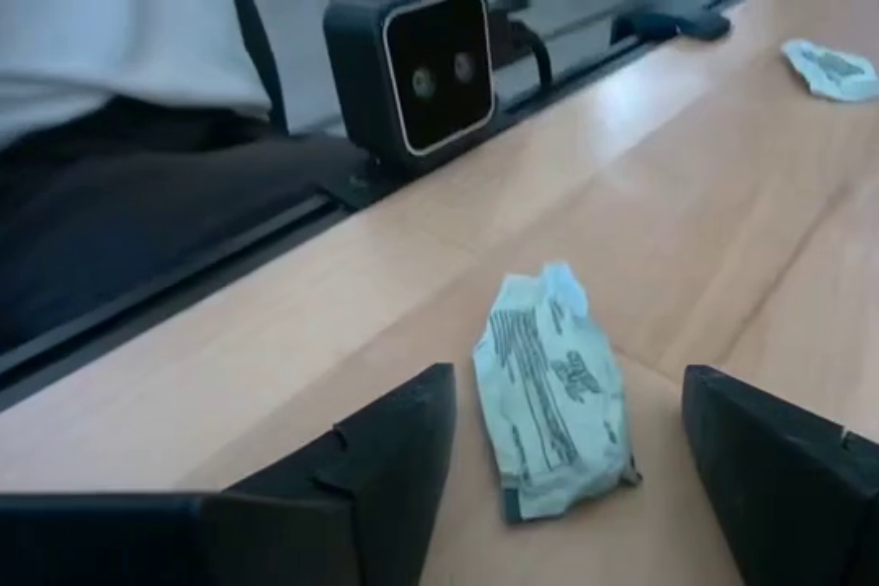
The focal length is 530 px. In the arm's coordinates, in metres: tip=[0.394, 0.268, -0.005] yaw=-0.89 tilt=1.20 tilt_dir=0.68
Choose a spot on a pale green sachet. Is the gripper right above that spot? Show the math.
Pale green sachet: at (549, 396)
Spot straight below the gripper: (566, 383)
Gap right in the image ≈ -0.004 m
Gap up in the image ≈ -0.003 m
Image right, in the arm's axes = (cos(yaw), sin(yaw)) = (cos(-0.89), sin(-0.89)) = (0.629, -0.777)
Image up, in the arm's axes = (-sin(yaw), cos(yaw)) = (0.777, 0.629)
Move = gap right × image right + gap up × image up = -0.004 × (0.629, -0.777) + (-0.003) × (0.777, 0.629) = (-0.005, 0.001) m
Goal = tip + move = (0.394, 0.268) + (-0.005, 0.001) = (0.389, 0.269) m
Length of the move = √((-0.005)² + 0.001²) = 0.005 m
Lined up (within 0.02 m)? 0.005 < 0.02, so yes
